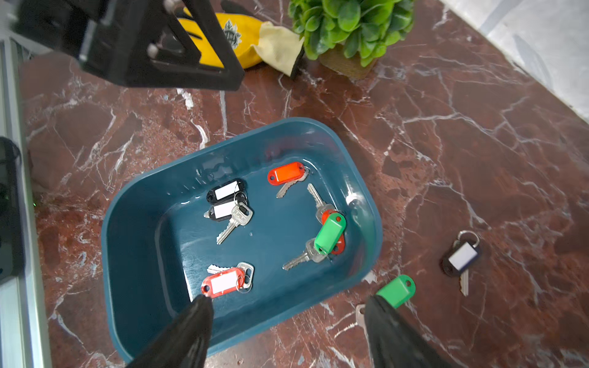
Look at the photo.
Q: To centre the green-tagged key located at 396,290 in the shot, which way should the camera pan, right or left?
a. right
b. left
A: a
Q: Moving the center of a region of interest from the green-tagged key located at 396,290 over to the red tag located at 285,172, is the horizontal move to the left or right?
a. right
b. left
A: b
Q: In 'from the camera, the green tag located at 330,232 is on the ___ of the black-tagged key located at 462,256', which option is correct, right or left?
a. right
b. left
A: b
Q: Should a stitched panorama frame go on the right or left edge to reveal more space on the keys located at 234,219's side of the gripper?
a. right
b. left
A: b
Q: In a right-to-left scan of the image, is the black-tagged key located at 462,256 met after or before the midpoint?
a. before
b. after
A: a
